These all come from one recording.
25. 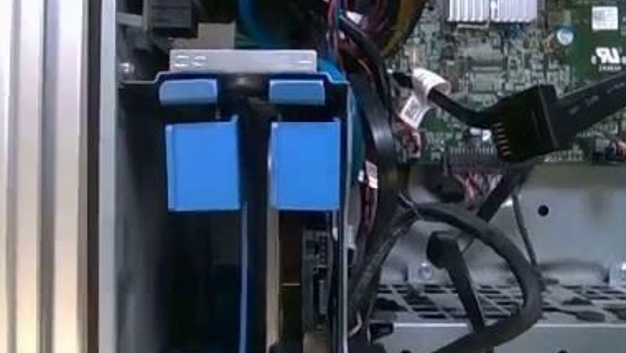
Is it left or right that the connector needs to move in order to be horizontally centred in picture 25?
Left.

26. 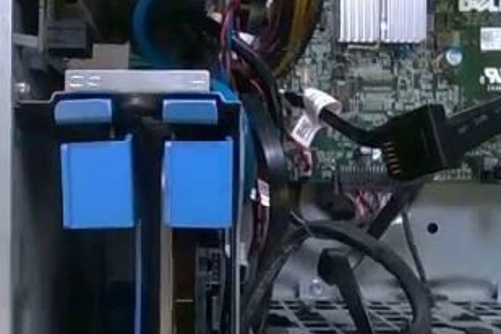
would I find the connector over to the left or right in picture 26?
Right.

